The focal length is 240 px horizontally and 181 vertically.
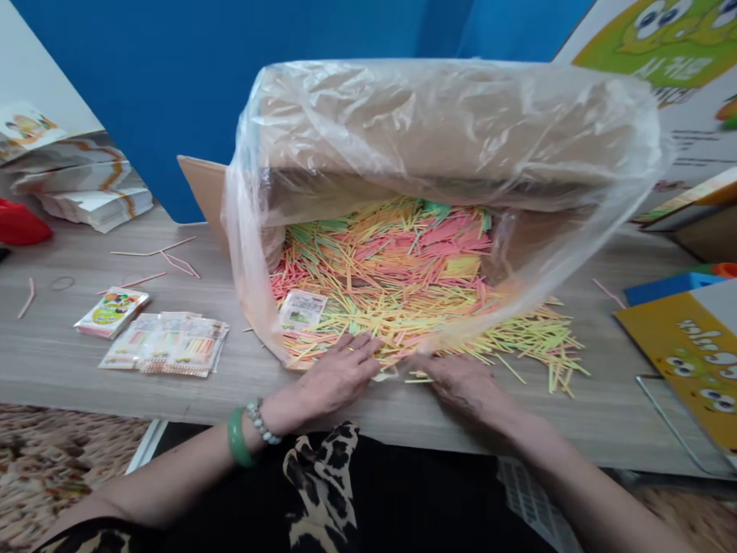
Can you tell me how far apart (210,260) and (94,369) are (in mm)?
309

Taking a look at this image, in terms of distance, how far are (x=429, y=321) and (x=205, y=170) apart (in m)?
0.425

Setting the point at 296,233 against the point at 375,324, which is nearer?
the point at 375,324

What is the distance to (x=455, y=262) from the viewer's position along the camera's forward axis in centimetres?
50.4

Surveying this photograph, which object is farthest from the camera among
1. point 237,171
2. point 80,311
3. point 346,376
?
point 80,311

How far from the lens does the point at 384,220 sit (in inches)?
18.89

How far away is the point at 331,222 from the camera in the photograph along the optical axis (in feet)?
1.553

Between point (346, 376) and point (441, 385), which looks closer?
point (346, 376)

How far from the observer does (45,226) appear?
407 mm

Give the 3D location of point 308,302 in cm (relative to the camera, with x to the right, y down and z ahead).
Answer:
(-10.2, 6.0, 39.6)

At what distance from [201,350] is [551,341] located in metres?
0.588

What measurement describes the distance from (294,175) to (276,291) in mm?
238

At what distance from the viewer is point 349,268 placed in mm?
463

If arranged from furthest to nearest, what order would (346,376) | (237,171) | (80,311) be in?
(80,311), (346,376), (237,171)

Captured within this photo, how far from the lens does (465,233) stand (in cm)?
50.5

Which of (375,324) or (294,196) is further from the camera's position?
(375,324)

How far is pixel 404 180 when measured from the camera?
28.8cm

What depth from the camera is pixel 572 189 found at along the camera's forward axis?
0.290 metres

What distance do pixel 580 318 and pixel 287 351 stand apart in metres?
0.548

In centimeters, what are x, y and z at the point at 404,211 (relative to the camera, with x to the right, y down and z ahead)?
(6.3, -16.2, 48.6)

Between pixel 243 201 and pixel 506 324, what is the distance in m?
0.508

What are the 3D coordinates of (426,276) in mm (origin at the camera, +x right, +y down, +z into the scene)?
(103, 2, 485)

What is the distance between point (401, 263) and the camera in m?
0.496
